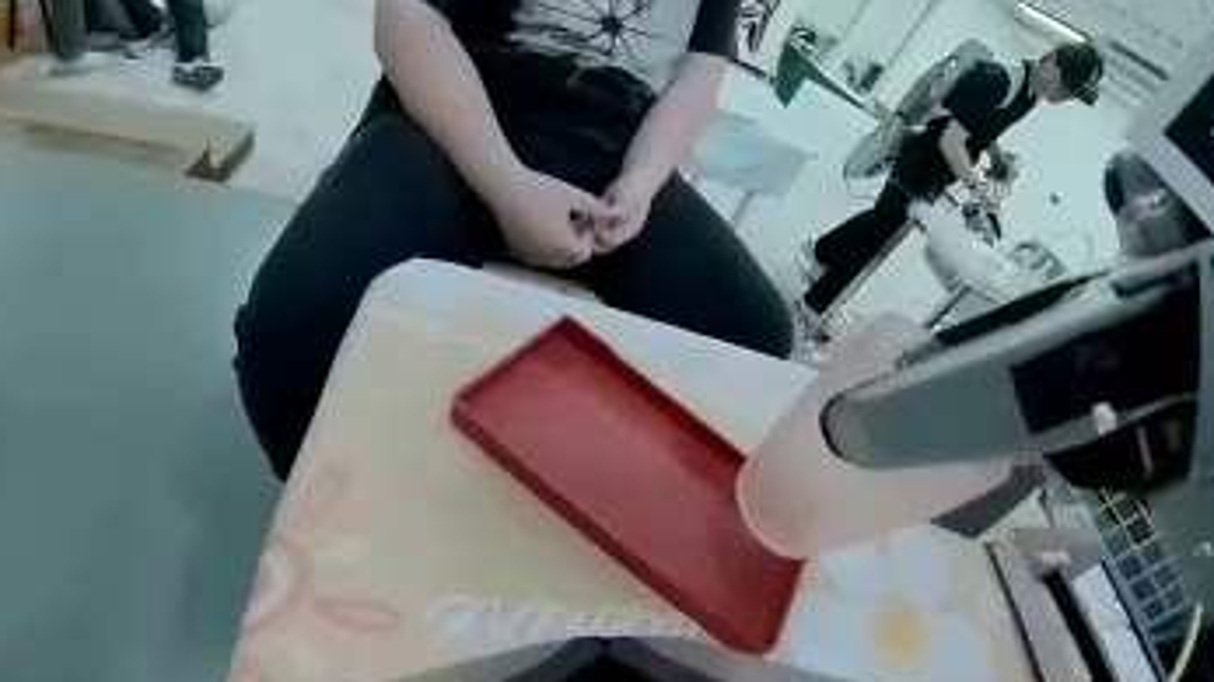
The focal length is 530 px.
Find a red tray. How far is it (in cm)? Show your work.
Location: (568, 417)
Edges: (501, 363), (792, 599)
Span in the image = sqrt((792 - 501)^2 + (599 - 363)^2) = 375 px
Physical span ≈ 20.5 cm
Distance from the camera = focal length * physical span / span in the image = 530 * 20.5 / 375 = 29.0 cm
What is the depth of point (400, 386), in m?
0.262
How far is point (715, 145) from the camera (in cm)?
168.6
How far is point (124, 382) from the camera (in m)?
0.772
